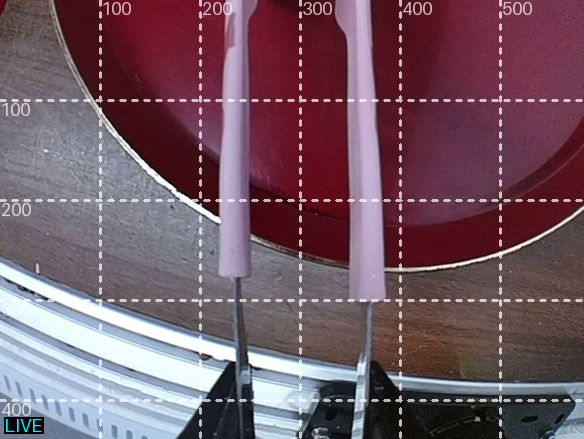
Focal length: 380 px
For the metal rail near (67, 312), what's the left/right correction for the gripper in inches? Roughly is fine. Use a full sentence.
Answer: Lining my fingers up with the metal rail near (67, 312) takes a sideways move of 5 in to the left.
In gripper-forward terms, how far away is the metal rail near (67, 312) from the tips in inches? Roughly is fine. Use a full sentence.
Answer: The fingertips would draw even with the metal rail near (67, 312) after a forward move of 3 in.
